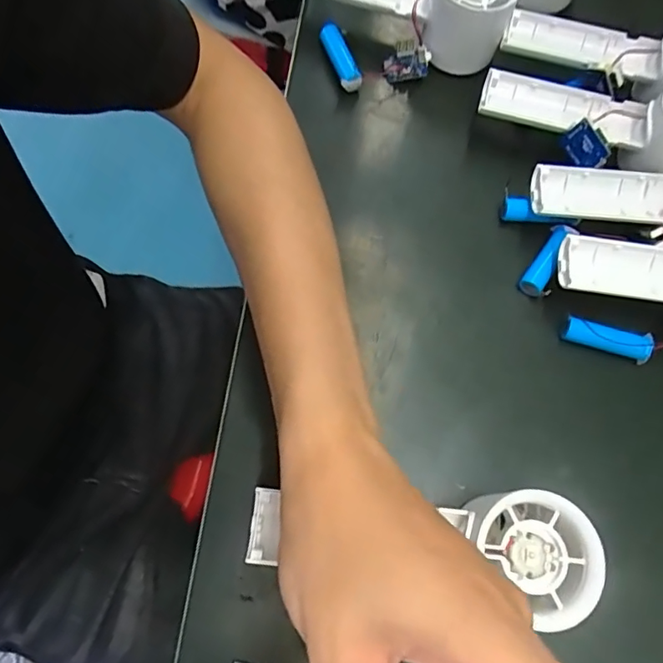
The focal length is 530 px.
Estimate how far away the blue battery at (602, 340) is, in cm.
31.7
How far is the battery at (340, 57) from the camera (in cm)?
37.8
